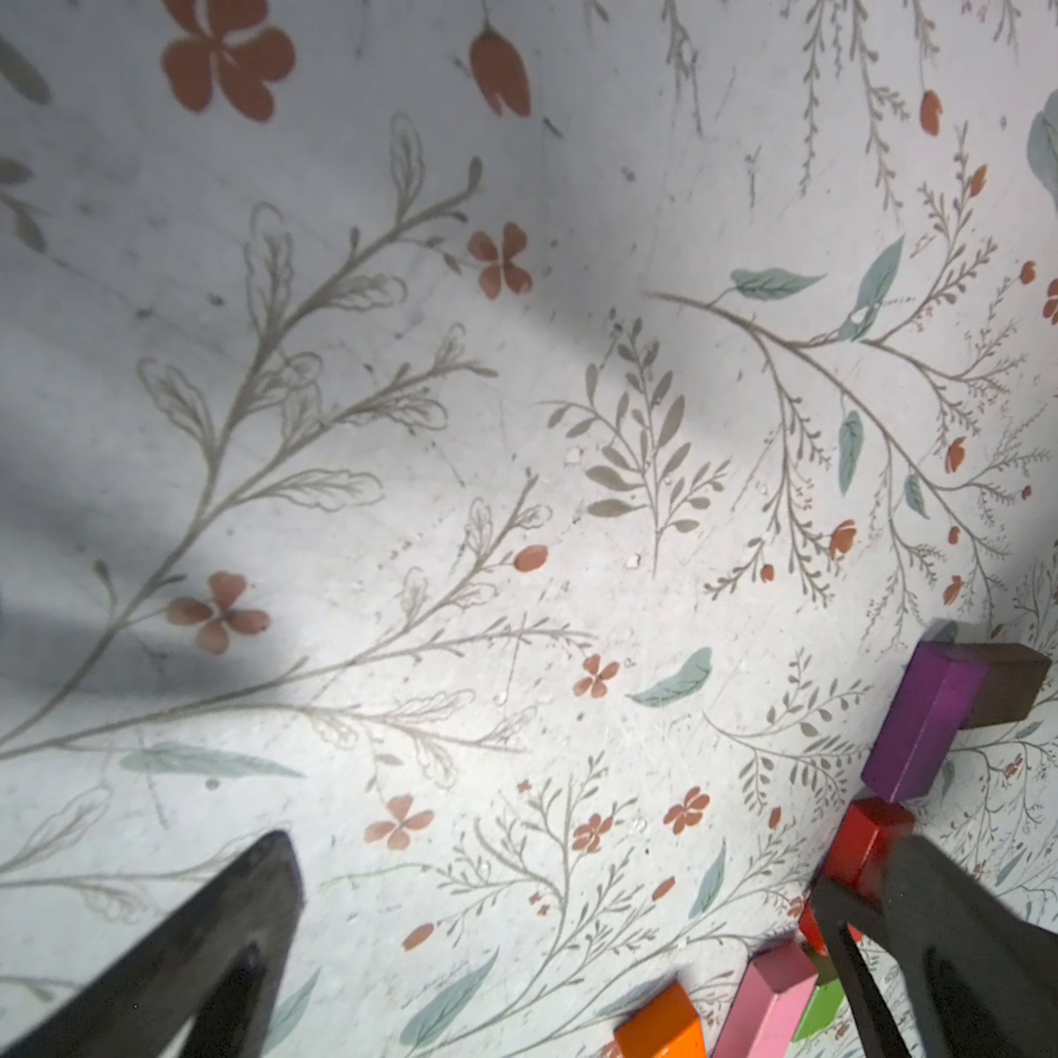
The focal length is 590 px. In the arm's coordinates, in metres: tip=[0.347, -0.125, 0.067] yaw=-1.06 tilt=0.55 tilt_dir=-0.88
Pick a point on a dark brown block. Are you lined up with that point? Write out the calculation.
Dark brown block: at (1017, 670)
Going straight down, the gripper lands at: (484, 694)
Offset right in the image ≈ 0.218 m
Offset up in the image ≈ -0.058 m (measured parallel to the ground, though from here the point appears above the landing spot)
Image right, in the arm's axes = (cos(yaw), sin(yaw)) = (cos(-1.06), sin(-1.06)) = (0.489, -0.872)
Image up, in the arm's axes = (-sin(yaw), cos(yaw)) = (0.872, 0.489)
Move = offset right × image right + offset up × image up = 0.218 × (0.489, -0.872) + (-0.058) × (0.872, 0.489) = (0.056, -0.218) m
Goal = tip + move = (0.347, -0.125) + (0.056, -0.218) = (0.403, -0.343) m
Length of the move = √(0.056² + (-0.218)²) = 0.225 m
Lined up (within 0.02 m)? 0.225 ≥ 0.02, so no
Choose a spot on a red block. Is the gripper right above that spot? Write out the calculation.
Red block: at (876, 821)
Going straight down, the gripper lands at: (484, 694)
Offset right in the image ≈ 0.149 m
Offset up in the image ≈ -0.104 m
Image right, in the arm's axes = (cos(yaw), sin(yaw)) = (cos(-1.06), sin(-1.06)) = (0.489, -0.872)
Image up, in the arm's axes = (-sin(yaw), cos(yaw)) = (0.872, 0.489)
Move = offset right × image right + offset up × image up = 0.149 × (0.489, -0.872) + (-0.104) × (0.872, 0.489) = (-0.018, -0.181) m
Goal = tip + move = (0.347, -0.125) + (-0.018, -0.181) = (0.329, -0.306) m
Length of the move = √((-0.018)² + (-0.181)²) = 0.182 m
Lined up (within 0.02 m)? 0.182 ≥ 0.02, so no
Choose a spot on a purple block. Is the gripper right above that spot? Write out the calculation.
Purple block: at (942, 677)
Going straight down, the gripper lands at: (484, 694)
Offset right in the image ≈ 0.166 m
Offset up in the image ≈ -0.045 m (measured parallel to the ground, though from here the point appears above the landing spot)
Image right, in the arm's axes = (cos(yaw), sin(yaw)) = (cos(-1.06), sin(-1.06)) = (0.489, -0.872)
Image up, in the arm's axes = (-sin(yaw), cos(yaw)) = (0.872, 0.489)
Move = offset right × image right + offset up × image up = 0.166 × (0.489, -0.872) + (-0.045) × (0.872, 0.489) = (0.042, -0.167) m
Goal = tip + move = (0.347, -0.125) + (0.042, -0.167) = (0.389, -0.292) m
Length of the move = √(0.042² + (-0.167)²) = 0.172 m
Lined up (within 0.02 m)? 0.172 ≥ 0.02, so no
